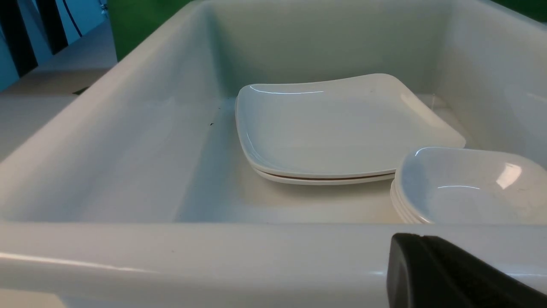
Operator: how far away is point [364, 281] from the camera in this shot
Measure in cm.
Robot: 12.6
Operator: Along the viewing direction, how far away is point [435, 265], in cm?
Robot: 9.5
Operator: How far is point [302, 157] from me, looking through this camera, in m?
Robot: 0.428
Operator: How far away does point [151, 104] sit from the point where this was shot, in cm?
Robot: 33.7
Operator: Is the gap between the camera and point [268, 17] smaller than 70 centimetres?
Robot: Yes.
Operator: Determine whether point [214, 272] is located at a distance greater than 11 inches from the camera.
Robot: No.
